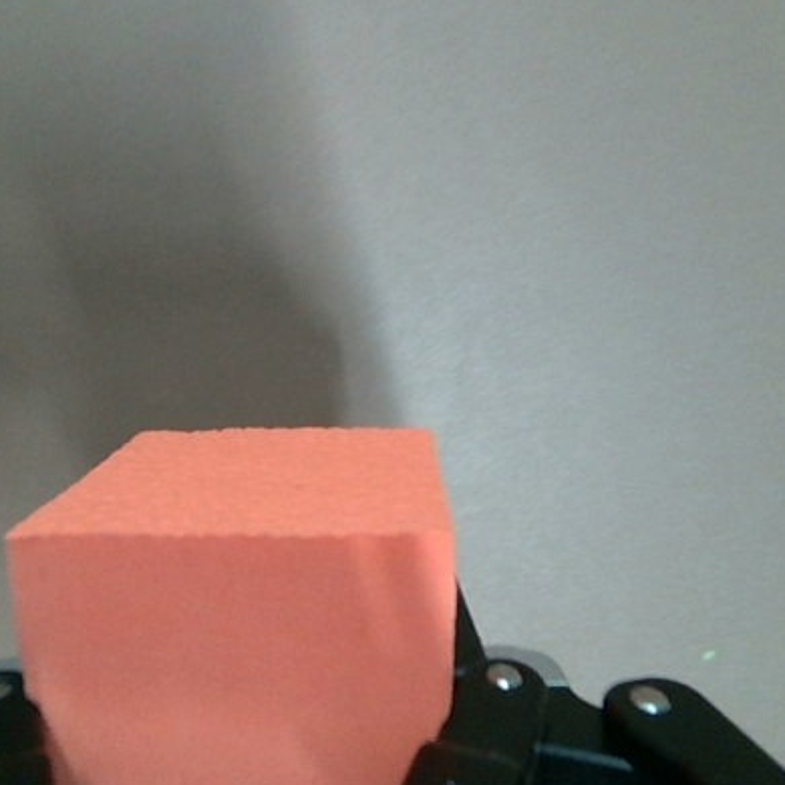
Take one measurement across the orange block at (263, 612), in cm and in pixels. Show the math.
Physical size ≈ 5.8 cm
Edges: (17, 612), (453, 612)
Size in pixels = 453 - 17 = 436 px
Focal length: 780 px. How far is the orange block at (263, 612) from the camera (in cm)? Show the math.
Depth = focal length · physical size / size in pixels = 780 · 5.8 / 436 = 10.4 cm
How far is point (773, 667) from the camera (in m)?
0.232
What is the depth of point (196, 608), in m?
0.101
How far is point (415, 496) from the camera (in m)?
0.117
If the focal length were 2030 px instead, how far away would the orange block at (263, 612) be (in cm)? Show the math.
Depth = focal length · physical size / size in pixels = 2030 · 5.8 / 436 = 27.0 cm
